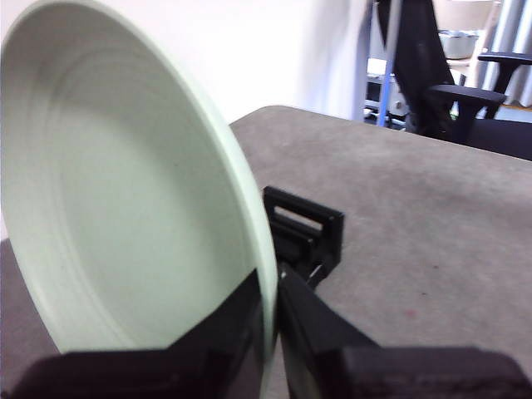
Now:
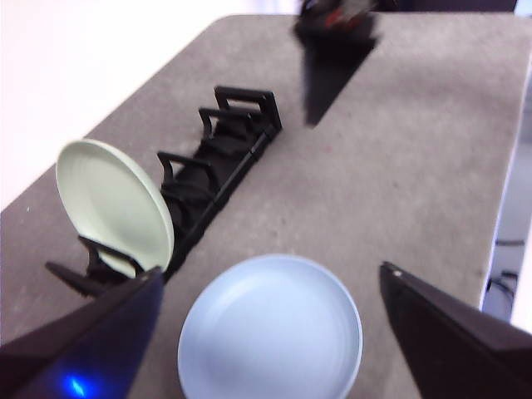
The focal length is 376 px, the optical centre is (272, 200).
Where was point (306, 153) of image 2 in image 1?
[376, 310]
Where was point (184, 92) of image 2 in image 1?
hidden
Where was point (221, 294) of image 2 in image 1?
out of view
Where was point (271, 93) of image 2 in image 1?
[340, 213]
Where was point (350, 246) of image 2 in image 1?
out of view
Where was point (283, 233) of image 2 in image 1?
out of view
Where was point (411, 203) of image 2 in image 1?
out of view
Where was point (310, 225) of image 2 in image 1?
out of view
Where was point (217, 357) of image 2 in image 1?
out of view
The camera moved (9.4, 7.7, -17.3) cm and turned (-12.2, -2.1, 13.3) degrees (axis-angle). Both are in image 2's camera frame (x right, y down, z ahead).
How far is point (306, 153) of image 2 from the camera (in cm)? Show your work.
In image 1: (376, 310)
Lens distortion: small
With the camera's turn undone = (376, 310) rotated by (12.2, 2.1, -13.3) degrees = (400, 201)
Parallax in x = 400 - 306 = 94 px
Pixels from centre = 400 - 272 = 128 px
Depth = (focal length * move right - pixels from centre * move ahead) / parallax = (376 * 9.4 - 128 * (-17.3)) / 94 = (3534.4 - (-2214.4)) / 94 = 5748.8 / 94 = 61.2 cm
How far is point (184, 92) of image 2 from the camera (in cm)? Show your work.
In image 1: hidden, so can't triangulate
Depth ~ 83.6 cm
